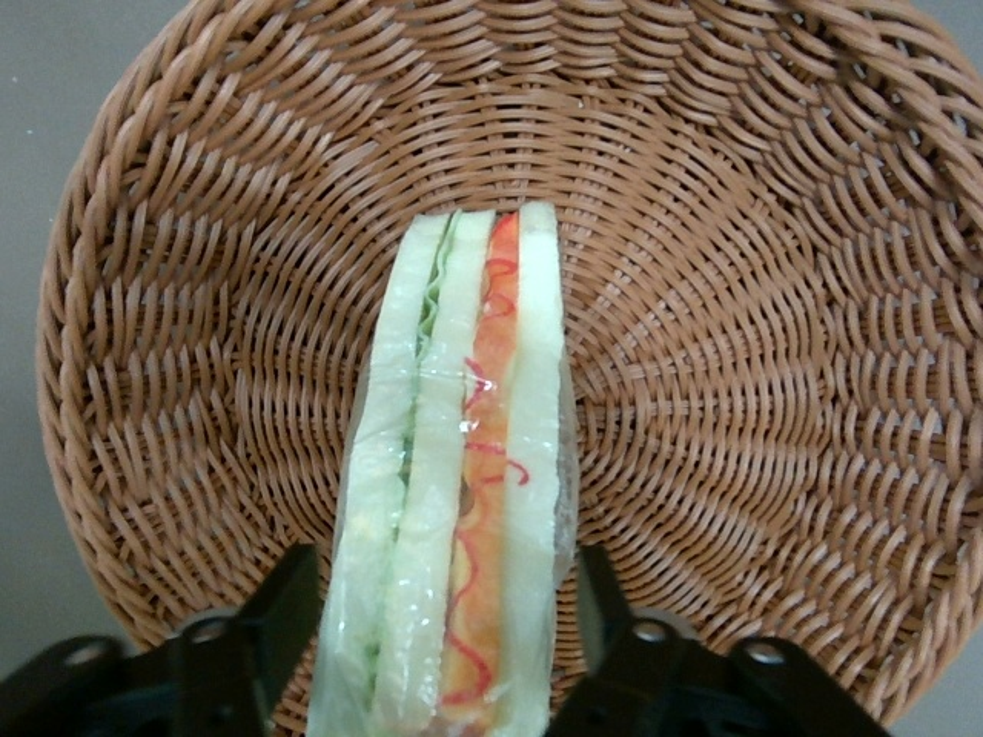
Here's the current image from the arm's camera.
How far is the round wicker basket @ (739, 352) from the end effector fingertips, in cm? Digits only.
Answer:
11.9
How far sideways must you move the gripper to be aligned with the wrapped sandwich @ (461, 493), in cm? Digits only. Count right as positive.
Answer:
0.4
As viewed from the wrist camera, by how much is the wrapped sandwich @ (461, 493) above or below the gripper's line, in cm? Digits only. Use signs: + is down.
Answer:
-3.1
